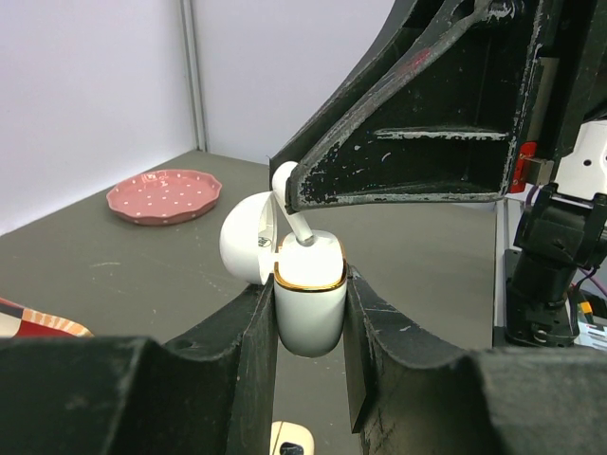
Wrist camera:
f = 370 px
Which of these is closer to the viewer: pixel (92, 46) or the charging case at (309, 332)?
charging case at (309, 332)
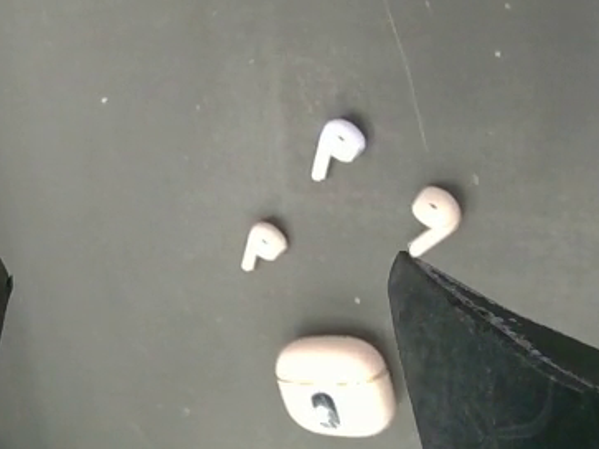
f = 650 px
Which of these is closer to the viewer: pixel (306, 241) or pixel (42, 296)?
pixel (306, 241)
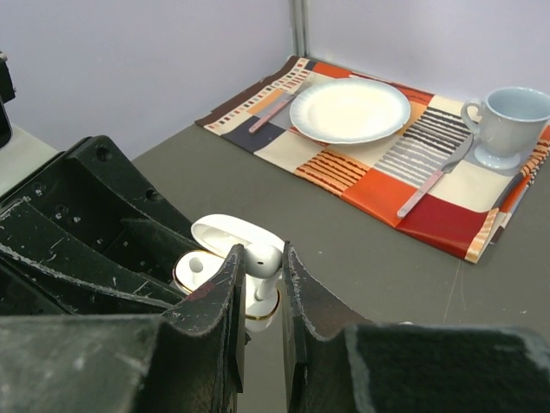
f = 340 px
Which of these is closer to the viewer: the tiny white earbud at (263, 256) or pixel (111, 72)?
tiny white earbud at (263, 256)
